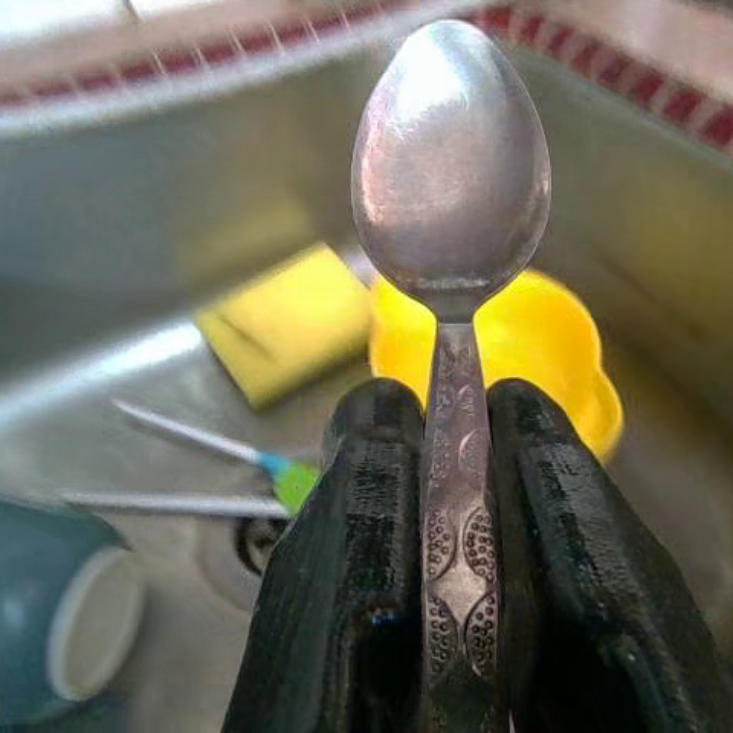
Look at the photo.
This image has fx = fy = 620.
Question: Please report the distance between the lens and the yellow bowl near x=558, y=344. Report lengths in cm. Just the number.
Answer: 28.8

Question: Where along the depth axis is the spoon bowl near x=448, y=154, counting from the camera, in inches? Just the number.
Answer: 4.5

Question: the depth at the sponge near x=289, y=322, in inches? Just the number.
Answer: 13.4

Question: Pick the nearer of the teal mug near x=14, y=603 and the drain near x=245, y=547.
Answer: teal mug

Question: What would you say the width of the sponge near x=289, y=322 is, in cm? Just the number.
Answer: 8.9

